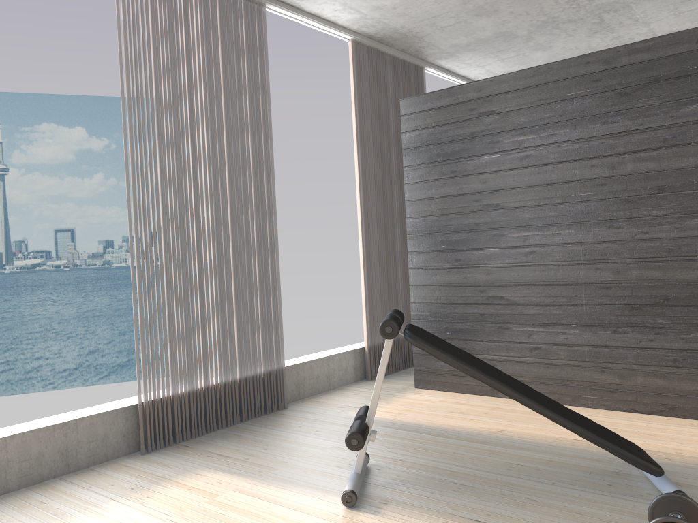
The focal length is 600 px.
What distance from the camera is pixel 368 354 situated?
15.8ft

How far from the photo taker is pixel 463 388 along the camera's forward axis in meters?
4.24

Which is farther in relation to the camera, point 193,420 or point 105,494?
point 193,420

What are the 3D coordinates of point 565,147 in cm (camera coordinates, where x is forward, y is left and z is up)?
(372, -133, 70)

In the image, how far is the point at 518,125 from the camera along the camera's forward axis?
3.90m

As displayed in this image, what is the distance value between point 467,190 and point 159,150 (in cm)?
203

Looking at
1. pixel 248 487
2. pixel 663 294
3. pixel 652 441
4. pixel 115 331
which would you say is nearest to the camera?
pixel 248 487

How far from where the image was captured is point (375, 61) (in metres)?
5.06

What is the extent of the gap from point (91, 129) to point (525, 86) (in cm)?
3081

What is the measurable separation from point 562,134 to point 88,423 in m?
3.17

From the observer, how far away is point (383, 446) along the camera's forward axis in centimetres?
317

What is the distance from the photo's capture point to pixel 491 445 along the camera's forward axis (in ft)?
10.1

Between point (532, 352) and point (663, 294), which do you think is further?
point (532, 352)

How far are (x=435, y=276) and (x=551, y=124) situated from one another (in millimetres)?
1287

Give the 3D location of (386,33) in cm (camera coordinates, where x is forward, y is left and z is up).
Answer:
(483, -30, 182)

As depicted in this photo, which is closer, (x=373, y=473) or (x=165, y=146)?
(x=373, y=473)

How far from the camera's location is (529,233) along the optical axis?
3889 mm

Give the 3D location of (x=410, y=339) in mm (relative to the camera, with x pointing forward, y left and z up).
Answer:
(2455, -251, -317)

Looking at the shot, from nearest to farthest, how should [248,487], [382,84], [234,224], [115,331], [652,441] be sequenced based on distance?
[248,487]
[652,441]
[234,224]
[382,84]
[115,331]

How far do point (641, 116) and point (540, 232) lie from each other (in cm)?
88

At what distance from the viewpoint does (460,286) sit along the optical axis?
4222 millimetres

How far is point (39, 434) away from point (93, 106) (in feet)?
103

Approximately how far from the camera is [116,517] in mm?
2445
